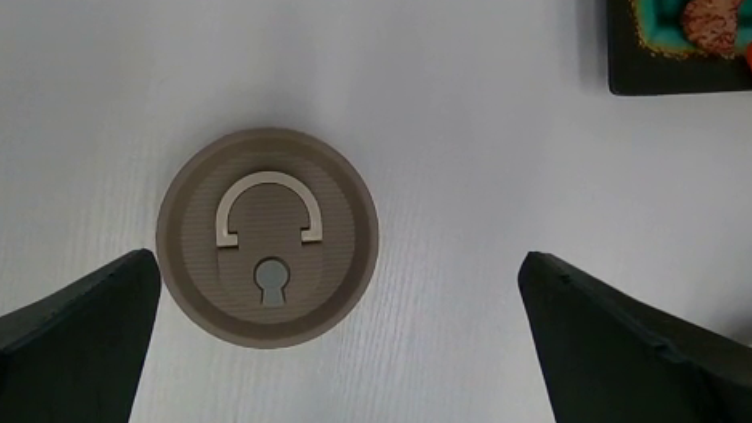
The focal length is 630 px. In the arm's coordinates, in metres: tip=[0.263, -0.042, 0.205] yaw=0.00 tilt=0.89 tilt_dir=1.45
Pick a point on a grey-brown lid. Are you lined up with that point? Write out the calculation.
Grey-brown lid: pixel (270, 220)
Spot straight below the gripper: (294, 229)
Error right in the image ≈ -0.013 m
Error up in the image ≈ 0.004 m
Image right, in the arm's axes = (cos(yaw), sin(yaw)) = (cos(0.00), sin(0.00)) = (1.000, 0.000)
Image up, in the arm's axes = (-sin(yaw), cos(yaw)) = (0.000, 1.000)
Move = error right * image right + error up * image up = -0.013 * (1.000, 0.000) + 0.004 * (0.000, 1.000) = (-0.013, 0.004) m
New position = tip + move = (0.263, -0.042) + (-0.013, 0.004) = (0.250, -0.038) m
Distance to move = sqrt((-0.013)^2 + 0.004^2) = 0.014 m
Lined up (within 0.02 m)? 0.014 < 0.02, so yes
